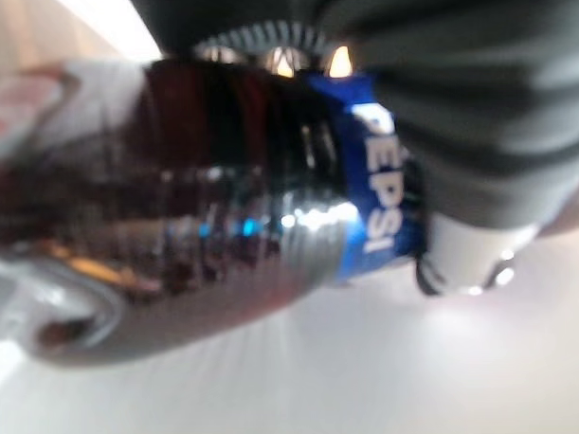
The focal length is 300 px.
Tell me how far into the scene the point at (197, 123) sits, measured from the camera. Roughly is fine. Estimated at 7 centimeters.
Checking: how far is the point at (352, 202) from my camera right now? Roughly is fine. Around 8 centimeters.
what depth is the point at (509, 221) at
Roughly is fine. About 6 centimeters.
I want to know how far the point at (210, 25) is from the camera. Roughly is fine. Looks like 8 centimeters.
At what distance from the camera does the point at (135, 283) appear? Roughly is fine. About 7 centimeters.
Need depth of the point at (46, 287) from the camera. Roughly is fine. The point at (46, 287) sits about 6 centimeters away.
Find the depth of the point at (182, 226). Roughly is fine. 7 centimeters from the camera.
